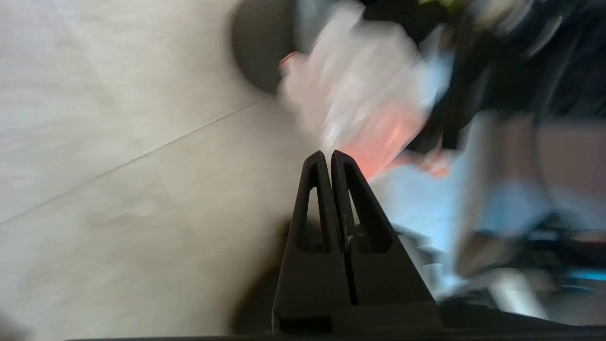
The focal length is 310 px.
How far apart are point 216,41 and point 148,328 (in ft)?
1.92

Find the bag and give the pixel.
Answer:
(359, 94)

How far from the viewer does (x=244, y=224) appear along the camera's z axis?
68.9cm

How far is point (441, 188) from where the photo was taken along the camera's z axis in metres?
1.11

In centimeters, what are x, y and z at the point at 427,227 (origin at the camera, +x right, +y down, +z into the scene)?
(45.6, 19.5, 112.0)

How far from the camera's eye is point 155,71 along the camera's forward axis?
511 mm

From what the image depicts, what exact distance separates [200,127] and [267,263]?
1.206ft

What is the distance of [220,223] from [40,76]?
0.39 meters

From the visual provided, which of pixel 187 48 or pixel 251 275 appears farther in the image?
pixel 251 275

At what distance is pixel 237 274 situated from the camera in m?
0.71

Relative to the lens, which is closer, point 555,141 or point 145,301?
point 145,301

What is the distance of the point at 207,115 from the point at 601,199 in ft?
4.20

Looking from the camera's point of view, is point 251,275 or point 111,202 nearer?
point 111,202

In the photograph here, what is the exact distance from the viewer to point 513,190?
4.193 feet

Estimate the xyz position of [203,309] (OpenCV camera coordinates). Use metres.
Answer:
(-0.225, 0.305, 0.689)

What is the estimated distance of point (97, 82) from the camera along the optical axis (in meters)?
0.47

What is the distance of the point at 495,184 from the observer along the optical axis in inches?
52.81

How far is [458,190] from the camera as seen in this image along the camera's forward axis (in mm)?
1186
